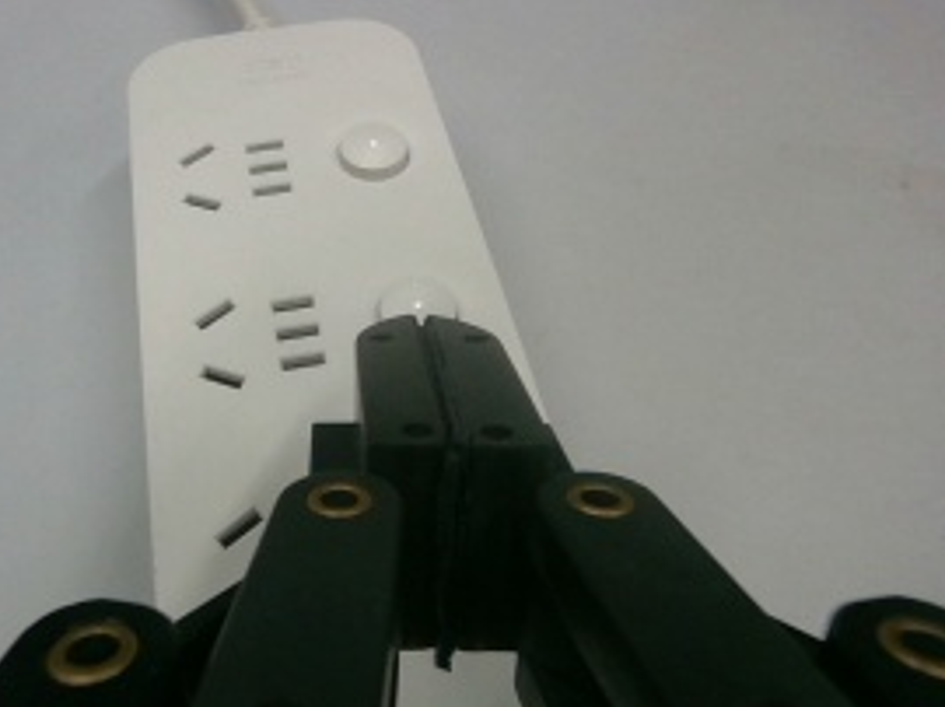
* **the round button at [376, 145] distance from viewpoint (cm):** 16
